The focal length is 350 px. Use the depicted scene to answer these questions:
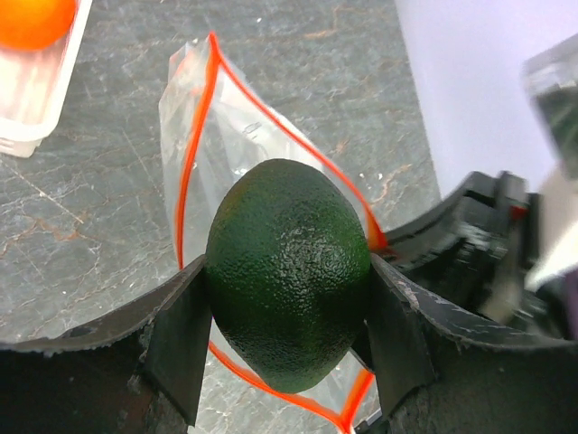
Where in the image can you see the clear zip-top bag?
(227, 146)

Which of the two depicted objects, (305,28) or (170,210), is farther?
(305,28)

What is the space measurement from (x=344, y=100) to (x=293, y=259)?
48.1 cm

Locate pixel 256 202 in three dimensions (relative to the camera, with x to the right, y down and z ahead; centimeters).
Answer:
(-1.3, -0.4, 11.5)

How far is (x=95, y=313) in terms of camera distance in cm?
28.5

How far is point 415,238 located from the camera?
0.501 ft

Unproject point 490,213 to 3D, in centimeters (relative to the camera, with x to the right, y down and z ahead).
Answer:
(7.3, -0.1, 13.0)

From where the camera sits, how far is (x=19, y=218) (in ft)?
0.866

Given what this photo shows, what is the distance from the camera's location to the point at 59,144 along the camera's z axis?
0.289m

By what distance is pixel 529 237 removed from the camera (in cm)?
12.7

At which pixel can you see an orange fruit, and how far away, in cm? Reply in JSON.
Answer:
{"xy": [32, 18], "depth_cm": 23.5}

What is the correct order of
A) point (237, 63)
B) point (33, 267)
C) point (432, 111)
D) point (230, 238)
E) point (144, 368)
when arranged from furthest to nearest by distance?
point (432, 111)
point (237, 63)
point (33, 267)
point (230, 238)
point (144, 368)

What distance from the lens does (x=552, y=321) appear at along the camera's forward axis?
12.8 cm

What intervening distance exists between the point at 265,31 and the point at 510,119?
0.454 meters

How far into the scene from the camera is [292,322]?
0.359ft

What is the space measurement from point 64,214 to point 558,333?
1.069 feet

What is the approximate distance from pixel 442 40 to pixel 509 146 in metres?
0.246

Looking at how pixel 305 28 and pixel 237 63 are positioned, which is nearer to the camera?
pixel 237 63

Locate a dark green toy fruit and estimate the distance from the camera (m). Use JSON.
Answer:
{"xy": [287, 272], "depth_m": 0.108}

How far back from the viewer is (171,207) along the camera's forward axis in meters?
0.340
